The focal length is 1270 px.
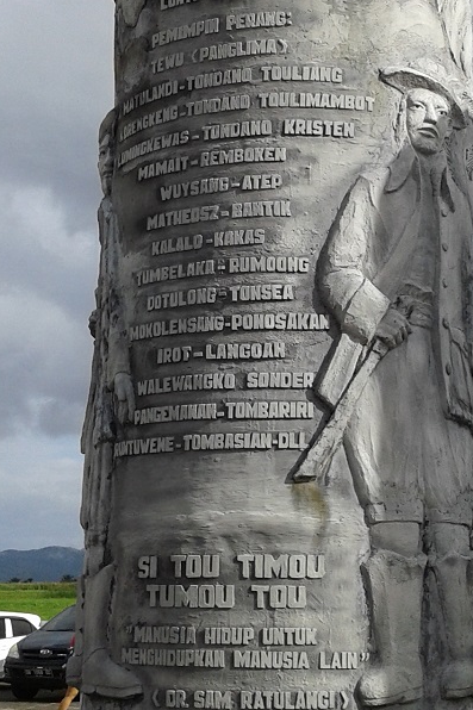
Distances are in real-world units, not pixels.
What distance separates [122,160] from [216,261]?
1.09 metres

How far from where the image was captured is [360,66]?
6688 millimetres

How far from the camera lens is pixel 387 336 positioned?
644 cm

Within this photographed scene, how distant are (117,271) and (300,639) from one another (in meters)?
2.29

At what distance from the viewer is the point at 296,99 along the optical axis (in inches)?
260

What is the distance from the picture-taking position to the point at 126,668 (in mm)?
6500

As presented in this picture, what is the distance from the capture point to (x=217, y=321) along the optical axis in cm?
646

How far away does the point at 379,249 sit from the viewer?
657 cm

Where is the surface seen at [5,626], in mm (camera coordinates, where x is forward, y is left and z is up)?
(26814, 4770, -5599)

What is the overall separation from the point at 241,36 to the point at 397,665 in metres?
3.34

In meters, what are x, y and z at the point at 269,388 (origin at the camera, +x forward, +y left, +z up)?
(6.34, -0.17, -0.17)

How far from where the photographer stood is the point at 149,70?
7.06 meters

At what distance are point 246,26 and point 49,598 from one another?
196 ft

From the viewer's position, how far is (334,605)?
616 cm

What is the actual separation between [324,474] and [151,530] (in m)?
0.96

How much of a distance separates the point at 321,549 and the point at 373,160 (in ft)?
6.69

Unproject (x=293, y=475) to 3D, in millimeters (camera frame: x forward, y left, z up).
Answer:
(6241, -281, -591)

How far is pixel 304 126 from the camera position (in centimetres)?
657
